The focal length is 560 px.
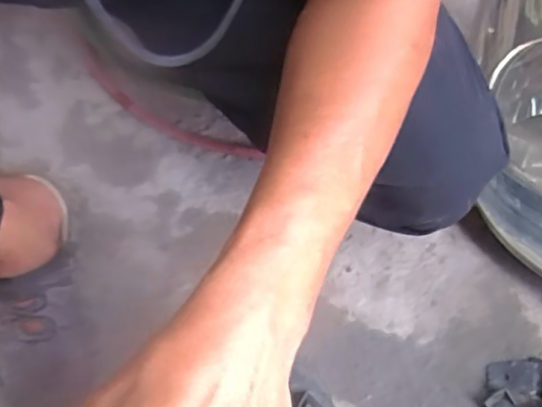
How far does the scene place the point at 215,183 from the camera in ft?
2.281

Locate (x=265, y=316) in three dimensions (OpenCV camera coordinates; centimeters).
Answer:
(-0.1, 5.3, 26.0)

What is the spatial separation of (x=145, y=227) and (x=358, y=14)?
43.9cm

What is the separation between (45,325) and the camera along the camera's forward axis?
0.625m

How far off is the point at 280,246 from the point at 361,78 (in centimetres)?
10.4

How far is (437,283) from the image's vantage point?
601 millimetres

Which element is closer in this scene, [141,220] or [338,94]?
[338,94]

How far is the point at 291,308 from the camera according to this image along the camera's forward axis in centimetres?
26.6

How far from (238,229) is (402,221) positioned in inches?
7.65

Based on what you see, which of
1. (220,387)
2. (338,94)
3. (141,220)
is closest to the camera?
(220,387)

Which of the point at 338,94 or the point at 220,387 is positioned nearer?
the point at 220,387

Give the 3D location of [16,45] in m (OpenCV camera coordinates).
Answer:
(-0.292, -0.183, 0.779)

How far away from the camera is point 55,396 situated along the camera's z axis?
1.962 ft

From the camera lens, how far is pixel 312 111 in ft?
1.001

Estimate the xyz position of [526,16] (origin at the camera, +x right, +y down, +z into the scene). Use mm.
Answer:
(247, -181, 521)

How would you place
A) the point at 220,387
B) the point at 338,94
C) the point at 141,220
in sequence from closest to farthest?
the point at 220,387 < the point at 338,94 < the point at 141,220

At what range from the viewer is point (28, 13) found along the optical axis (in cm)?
77.8

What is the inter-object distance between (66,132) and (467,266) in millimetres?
501

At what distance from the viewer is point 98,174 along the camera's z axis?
28.39 inches

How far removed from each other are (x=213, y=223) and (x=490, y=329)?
34.6cm

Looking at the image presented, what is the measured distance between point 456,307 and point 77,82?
52.5cm

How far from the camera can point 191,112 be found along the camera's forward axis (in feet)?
2.332
